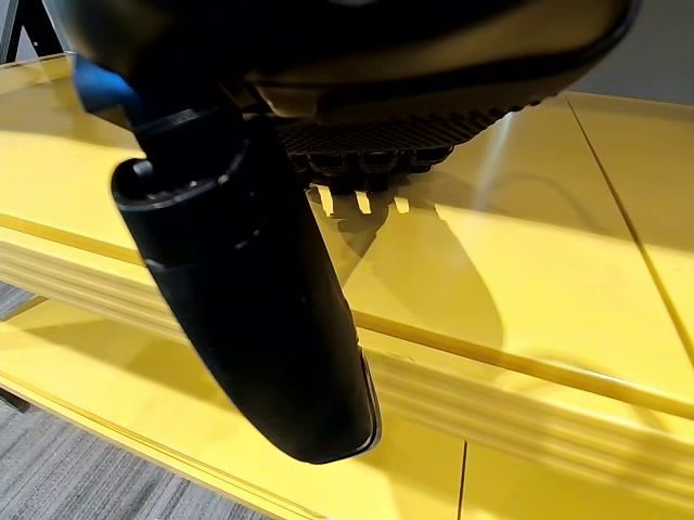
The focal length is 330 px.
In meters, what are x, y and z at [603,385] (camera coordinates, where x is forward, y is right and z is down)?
(0.092, 0.073, 0.033)

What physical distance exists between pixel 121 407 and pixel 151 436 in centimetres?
7.2

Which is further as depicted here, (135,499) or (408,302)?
(135,499)

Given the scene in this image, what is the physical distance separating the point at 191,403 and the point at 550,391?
539mm

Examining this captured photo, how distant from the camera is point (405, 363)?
10.2cm

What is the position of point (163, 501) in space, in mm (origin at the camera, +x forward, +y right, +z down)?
(559, -313, 402)

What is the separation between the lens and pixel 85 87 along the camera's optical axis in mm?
51

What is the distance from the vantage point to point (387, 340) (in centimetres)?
10.7

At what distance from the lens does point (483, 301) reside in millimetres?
114

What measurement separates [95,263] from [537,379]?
16.7cm

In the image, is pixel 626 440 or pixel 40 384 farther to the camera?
pixel 40 384

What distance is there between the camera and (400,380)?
10.7 cm

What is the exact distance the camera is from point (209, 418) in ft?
1.605

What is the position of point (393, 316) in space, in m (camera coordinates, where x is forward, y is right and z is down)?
(0.109, 0.016, 0.016)

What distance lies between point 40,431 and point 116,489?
225 millimetres

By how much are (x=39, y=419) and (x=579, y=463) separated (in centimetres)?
93.1

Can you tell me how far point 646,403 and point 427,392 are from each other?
0.059 m

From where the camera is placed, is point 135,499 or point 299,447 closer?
point 299,447

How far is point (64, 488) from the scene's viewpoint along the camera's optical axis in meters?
0.569

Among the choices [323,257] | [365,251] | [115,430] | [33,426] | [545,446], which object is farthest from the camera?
[33,426]

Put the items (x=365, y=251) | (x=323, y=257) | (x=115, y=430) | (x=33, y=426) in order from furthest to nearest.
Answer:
(x=33, y=426) → (x=115, y=430) → (x=365, y=251) → (x=323, y=257)

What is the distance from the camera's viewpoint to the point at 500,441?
4.08 inches

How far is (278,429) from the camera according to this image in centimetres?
7.4
